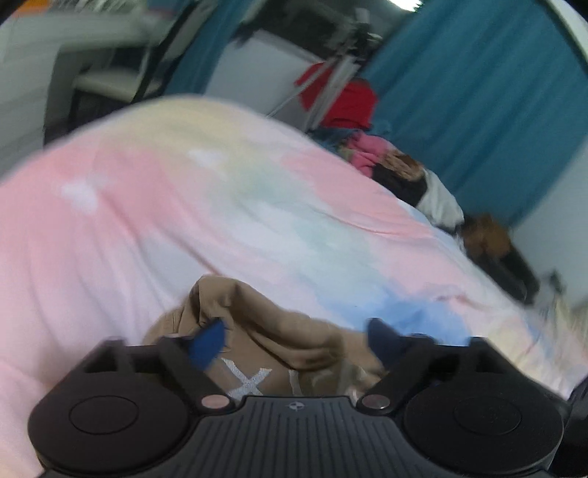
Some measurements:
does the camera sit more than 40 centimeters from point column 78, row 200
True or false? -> False
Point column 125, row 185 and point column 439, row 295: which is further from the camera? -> Point column 439, row 295
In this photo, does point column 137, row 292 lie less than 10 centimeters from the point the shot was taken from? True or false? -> False
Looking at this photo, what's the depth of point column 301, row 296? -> Approx. 27.5 centimeters
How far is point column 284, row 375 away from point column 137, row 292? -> Approx. 12.0 centimeters
